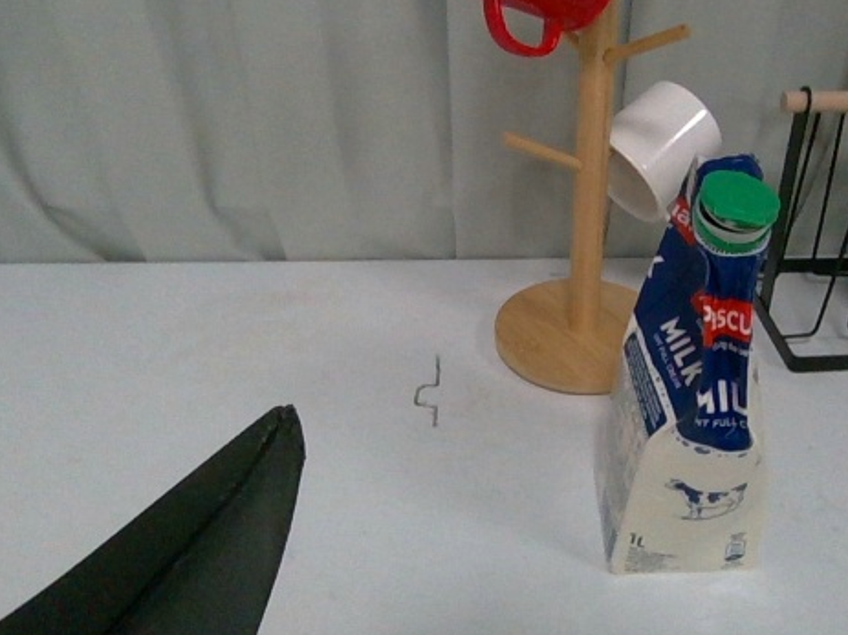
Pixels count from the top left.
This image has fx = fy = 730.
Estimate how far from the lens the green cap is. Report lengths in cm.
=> The green cap sits about 26.6 centimetres away.
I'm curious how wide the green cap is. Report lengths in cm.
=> Something like 2.8 centimetres.
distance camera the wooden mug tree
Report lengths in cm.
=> 51.5 centimetres from the camera.
